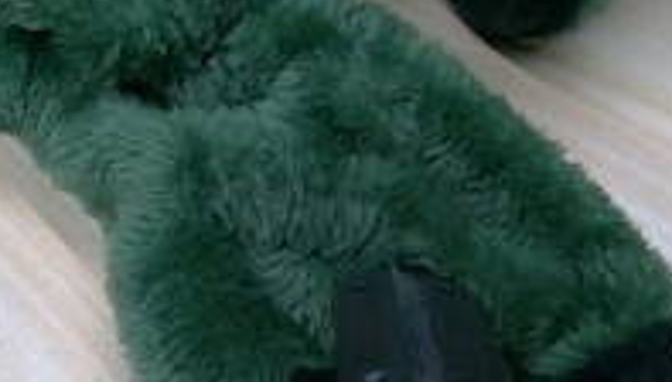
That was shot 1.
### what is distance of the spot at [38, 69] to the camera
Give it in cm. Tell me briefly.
About 11.8 centimeters from the camera.

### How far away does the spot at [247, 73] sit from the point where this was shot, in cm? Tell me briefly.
Around 11.8 centimeters.

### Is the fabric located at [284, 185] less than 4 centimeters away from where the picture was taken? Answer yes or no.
no

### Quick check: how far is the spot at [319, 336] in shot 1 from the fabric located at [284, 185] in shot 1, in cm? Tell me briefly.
That's roughly 2.0 centimeters.

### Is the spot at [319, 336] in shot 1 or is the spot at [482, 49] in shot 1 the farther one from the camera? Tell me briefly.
The spot at [482, 49] in shot 1 is more distant.

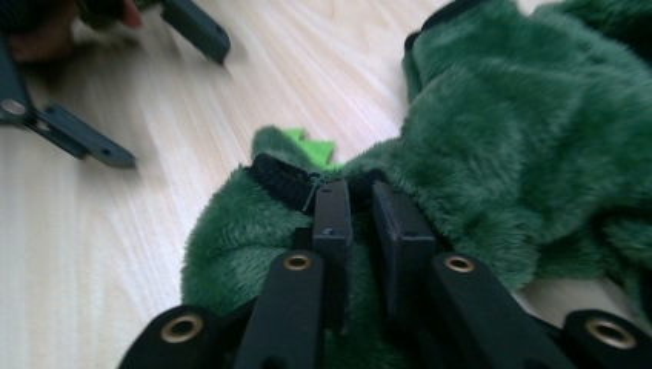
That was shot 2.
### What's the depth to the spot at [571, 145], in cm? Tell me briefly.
Somewhere near 10.1 centimeters.

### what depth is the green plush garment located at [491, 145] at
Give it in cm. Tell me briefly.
10.8 centimeters from the camera.

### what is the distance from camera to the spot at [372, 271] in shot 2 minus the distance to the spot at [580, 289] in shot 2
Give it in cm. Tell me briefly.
Depth difference is -3.4 centimeters.

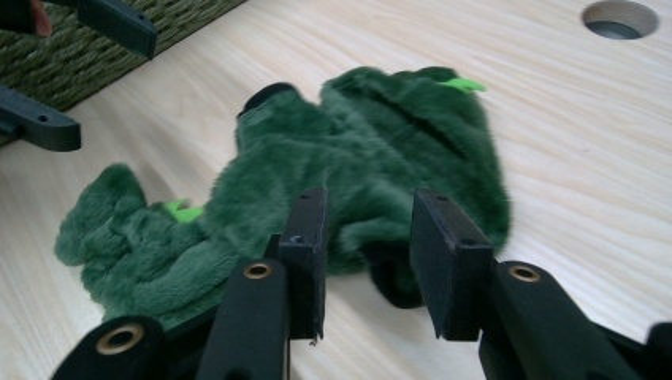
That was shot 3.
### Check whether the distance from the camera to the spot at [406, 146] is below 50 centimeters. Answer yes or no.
yes

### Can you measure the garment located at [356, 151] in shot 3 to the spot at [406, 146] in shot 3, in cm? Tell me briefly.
Roughly 3.7 centimeters.

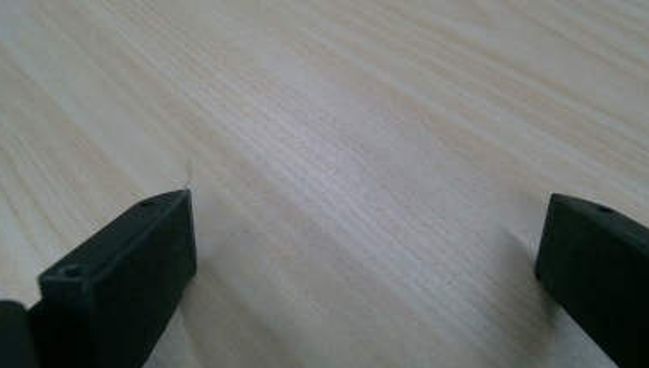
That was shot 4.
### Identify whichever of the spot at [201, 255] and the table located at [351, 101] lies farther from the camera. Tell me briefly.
I think the table located at [351, 101].

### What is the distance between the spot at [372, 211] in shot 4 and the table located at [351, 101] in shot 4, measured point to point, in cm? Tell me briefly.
Around 4.0 centimeters, point to point.

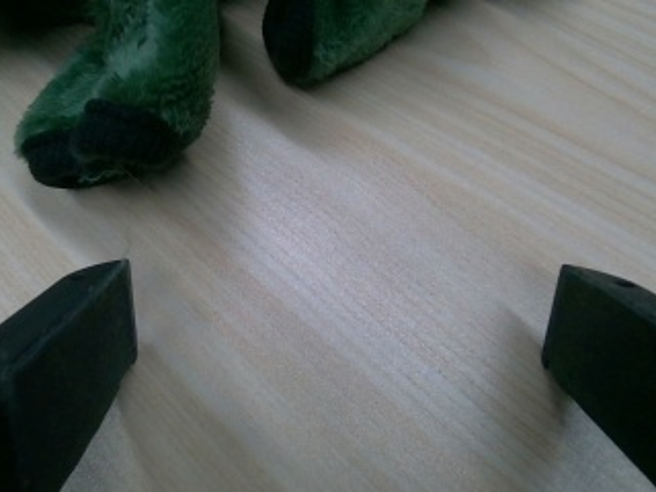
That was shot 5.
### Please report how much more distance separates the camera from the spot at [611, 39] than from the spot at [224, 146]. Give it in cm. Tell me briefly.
Approximately 3.1 centimeters.

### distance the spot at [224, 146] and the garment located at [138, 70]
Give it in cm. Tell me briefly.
I'd say 3.6 centimeters.

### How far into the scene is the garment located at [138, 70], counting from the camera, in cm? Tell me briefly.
The camera is 9.1 centimeters from the garment located at [138, 70].

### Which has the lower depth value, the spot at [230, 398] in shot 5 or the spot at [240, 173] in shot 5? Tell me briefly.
the spot at [230, 398] in shot 5

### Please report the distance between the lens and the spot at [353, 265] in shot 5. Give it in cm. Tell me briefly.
Depth: 11.0 centimeters.

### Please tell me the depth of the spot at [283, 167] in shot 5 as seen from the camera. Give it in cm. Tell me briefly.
Around 12.2 centimeters.

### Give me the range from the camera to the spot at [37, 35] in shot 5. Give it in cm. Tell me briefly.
Approximately 14.1 centimeters.

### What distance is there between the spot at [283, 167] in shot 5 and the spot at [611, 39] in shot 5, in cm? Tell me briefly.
Roughly 12.1 centimeters.

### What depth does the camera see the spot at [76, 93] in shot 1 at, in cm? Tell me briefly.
11.4 centimeters from the camera.

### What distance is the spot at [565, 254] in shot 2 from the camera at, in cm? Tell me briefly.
11.6 centimeters or so.

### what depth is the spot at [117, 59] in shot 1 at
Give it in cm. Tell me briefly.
11.5 centimeters from the camera.

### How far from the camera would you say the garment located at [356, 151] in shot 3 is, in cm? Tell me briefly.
Around 18.1 centimeters.

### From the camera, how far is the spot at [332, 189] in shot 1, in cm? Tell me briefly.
Looks like 9.6 centimeters.

